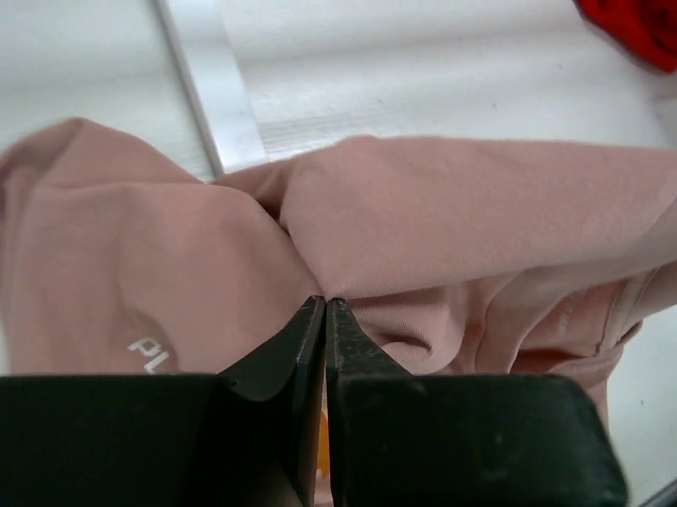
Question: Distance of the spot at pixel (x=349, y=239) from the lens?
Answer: approx. 148 mm

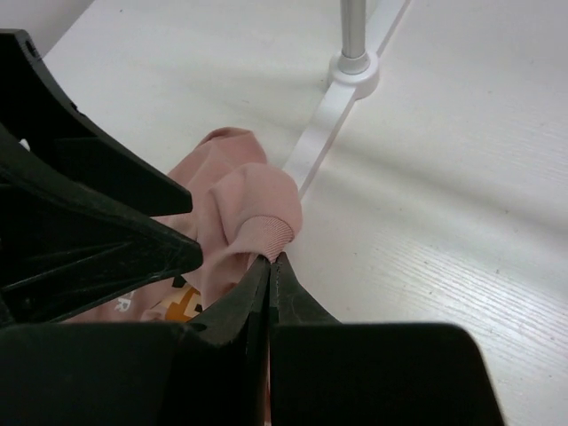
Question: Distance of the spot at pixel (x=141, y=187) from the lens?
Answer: approx. 204 mm

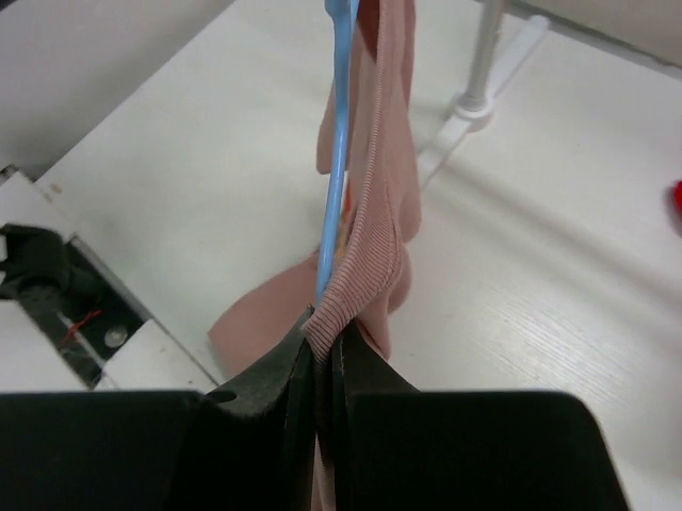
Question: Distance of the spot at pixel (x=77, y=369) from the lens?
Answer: approx. 563 mm

